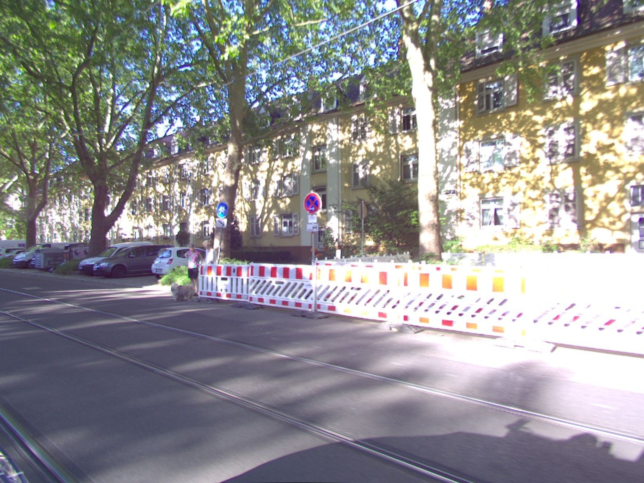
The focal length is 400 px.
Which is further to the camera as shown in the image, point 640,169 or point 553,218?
point 553,218

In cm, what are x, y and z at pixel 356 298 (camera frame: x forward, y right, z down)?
(958, 81, 131)

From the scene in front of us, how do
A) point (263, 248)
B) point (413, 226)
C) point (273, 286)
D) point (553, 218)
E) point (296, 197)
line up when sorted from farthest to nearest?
point (263, 248), point (296, 197), point (413, 226), point (553, 218), point (273, 286)

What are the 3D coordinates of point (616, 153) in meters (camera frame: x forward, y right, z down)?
(17.74, 12.47, -3.62)

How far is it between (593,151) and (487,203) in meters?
4.94

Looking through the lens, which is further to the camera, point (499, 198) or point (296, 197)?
point (296, 197)

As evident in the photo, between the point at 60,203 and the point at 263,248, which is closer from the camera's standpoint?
the point at 263,248

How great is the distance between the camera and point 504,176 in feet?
67.1

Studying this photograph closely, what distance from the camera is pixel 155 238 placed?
42.2 meters

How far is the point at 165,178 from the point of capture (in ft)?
134

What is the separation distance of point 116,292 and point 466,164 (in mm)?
17609

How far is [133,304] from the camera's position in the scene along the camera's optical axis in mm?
10069

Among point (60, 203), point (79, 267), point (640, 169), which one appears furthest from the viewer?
point (60, 203)

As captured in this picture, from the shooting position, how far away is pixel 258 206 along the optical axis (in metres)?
32.3

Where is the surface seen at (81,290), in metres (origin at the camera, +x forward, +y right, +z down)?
(14.16, -8.72, 1.73)

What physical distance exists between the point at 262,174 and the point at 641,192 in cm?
2340

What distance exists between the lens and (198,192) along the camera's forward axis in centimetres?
3730

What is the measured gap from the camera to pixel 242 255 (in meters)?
28.0

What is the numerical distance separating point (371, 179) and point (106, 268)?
630 inches

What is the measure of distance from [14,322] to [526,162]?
20707mm

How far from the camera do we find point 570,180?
18742 mm

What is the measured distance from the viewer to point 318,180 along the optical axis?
92.7ft

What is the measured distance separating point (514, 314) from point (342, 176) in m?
20.4
